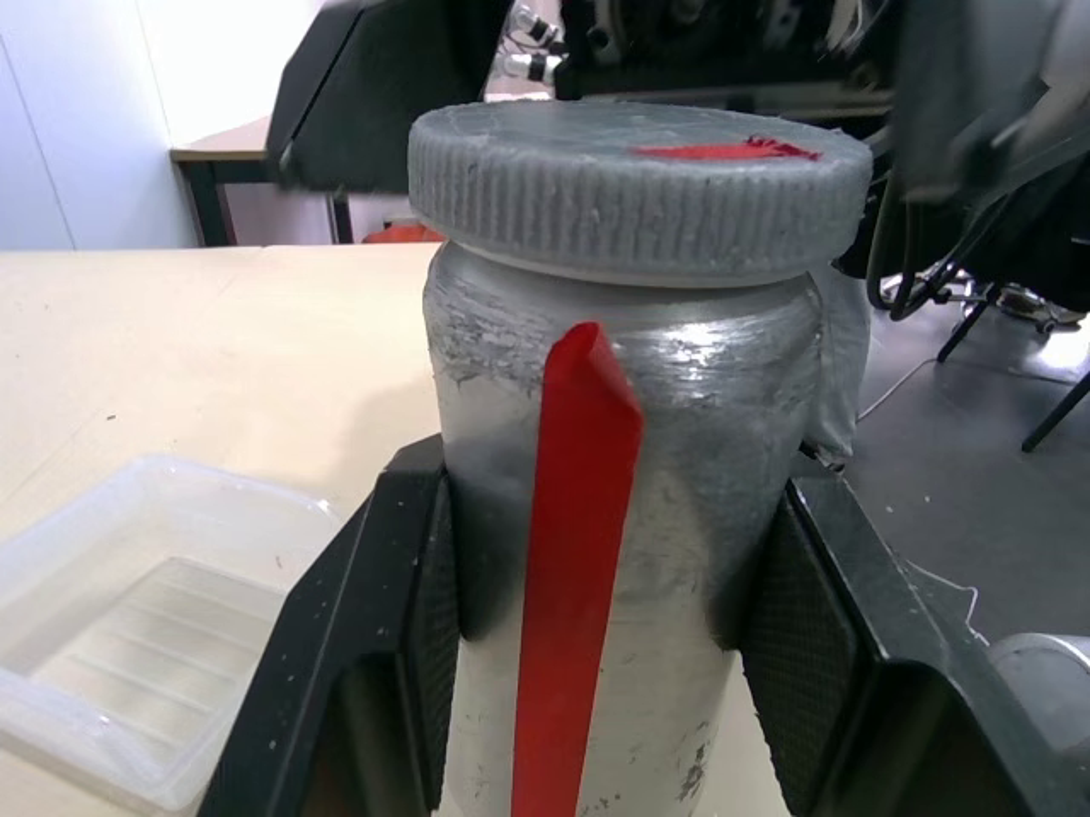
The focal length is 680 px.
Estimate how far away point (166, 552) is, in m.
0.274
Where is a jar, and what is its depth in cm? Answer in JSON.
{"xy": [682, 443], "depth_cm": 6.3}
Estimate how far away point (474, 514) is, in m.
0.075
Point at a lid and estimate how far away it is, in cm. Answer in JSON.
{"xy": [639, 189], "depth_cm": 5.5}
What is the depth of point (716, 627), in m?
0.078
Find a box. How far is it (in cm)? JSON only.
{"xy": [103, 683], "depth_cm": 22.2}
